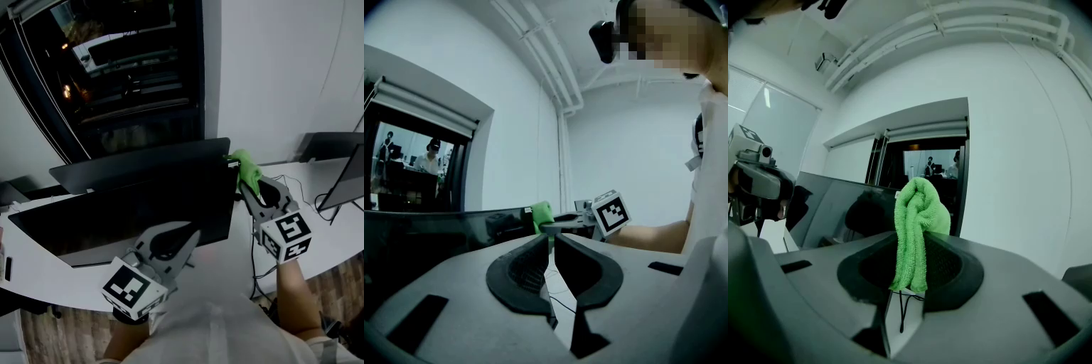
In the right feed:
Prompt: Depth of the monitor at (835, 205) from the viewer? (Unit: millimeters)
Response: Around 185 mm

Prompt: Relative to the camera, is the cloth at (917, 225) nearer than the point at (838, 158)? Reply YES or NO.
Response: YES

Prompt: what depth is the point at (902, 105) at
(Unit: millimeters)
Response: Around 691 mm

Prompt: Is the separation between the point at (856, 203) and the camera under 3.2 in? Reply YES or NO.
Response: NO

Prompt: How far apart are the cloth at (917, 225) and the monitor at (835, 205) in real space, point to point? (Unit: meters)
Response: Around 0.177 m

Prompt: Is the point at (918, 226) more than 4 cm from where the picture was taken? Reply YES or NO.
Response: YES

